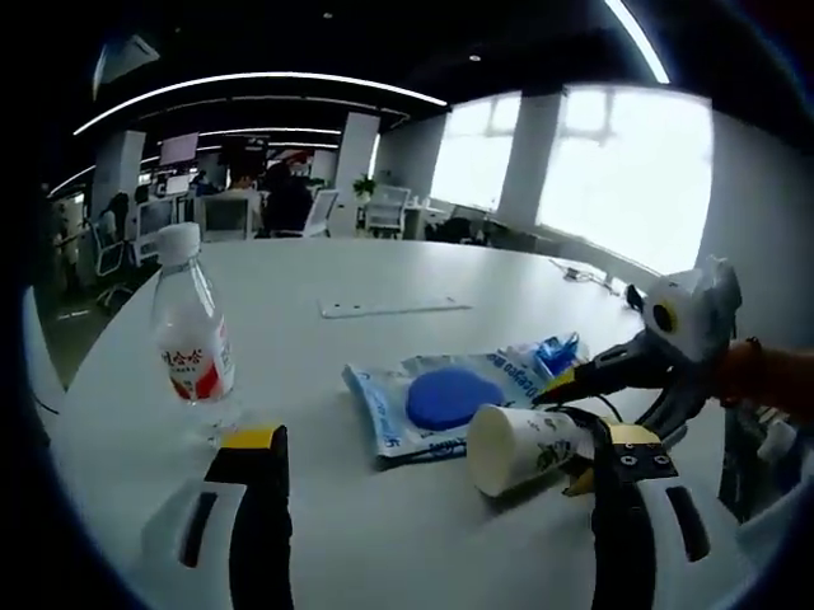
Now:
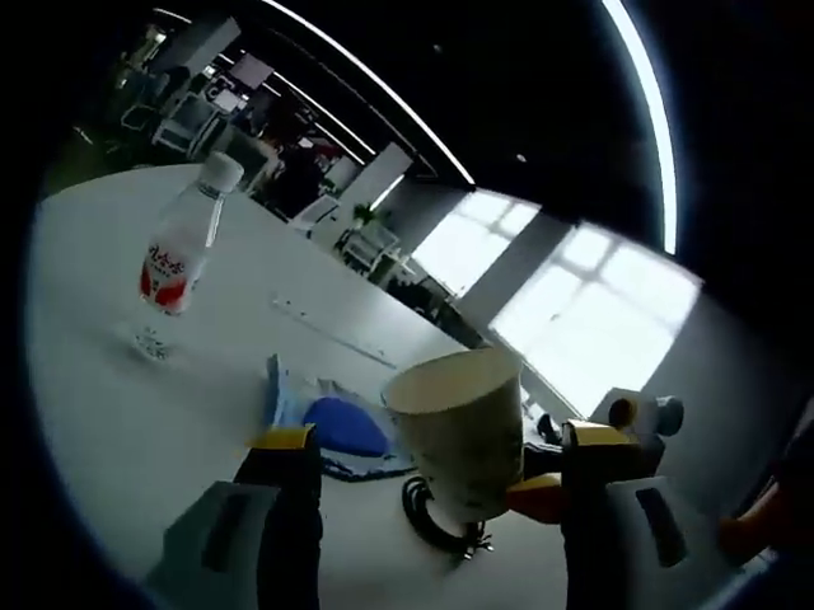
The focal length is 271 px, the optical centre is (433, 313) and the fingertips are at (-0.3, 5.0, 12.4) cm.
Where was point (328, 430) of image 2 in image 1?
[436, 409]
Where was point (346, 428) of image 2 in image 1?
[451, 398]
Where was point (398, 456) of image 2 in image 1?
[517, 399]
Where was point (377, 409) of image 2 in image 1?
[474, 360]
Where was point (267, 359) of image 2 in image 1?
[342, 374]
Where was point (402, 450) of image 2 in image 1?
[517, 390]
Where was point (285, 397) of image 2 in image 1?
[377, 401]
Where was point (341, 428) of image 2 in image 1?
[446, 401]
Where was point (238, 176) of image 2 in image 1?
[195, 234]
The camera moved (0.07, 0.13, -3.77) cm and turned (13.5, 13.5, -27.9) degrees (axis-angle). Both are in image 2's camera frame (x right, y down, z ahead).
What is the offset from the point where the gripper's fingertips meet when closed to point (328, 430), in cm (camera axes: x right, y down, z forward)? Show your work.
Match in image 1: (436, 409)
Lens distortion: too large to triangulate
Depth ≈ 24.9 cm
Right of the camera ≈ -10.9 cm
Down from the camera ≈ 12.2 cm
Offset = (right, down, depth) − fingertips = (-10.9, 12.2, 24.9) − (-0.3, 5.0, 12.4) = (-10.6, 7.2, 12.5) cm
Would the fingertips close on that exact spot? no
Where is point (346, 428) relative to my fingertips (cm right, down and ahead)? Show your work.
Match in image 1: (451, 398)
Lens distortion: too large to triangulate
Depth ≈ 27.2 cm
Right of the camera ≈ -9.7 cm
Down from the camera ≈ 12.9 cm
Offset = (right, down, depth) − fingertips = (-9.7, 12.9, 27.2) − (-0.3, 5.0, 12.4) = (-9.4, 7.9, 14.8) cm
Would the fingertips close on that exact spot? no
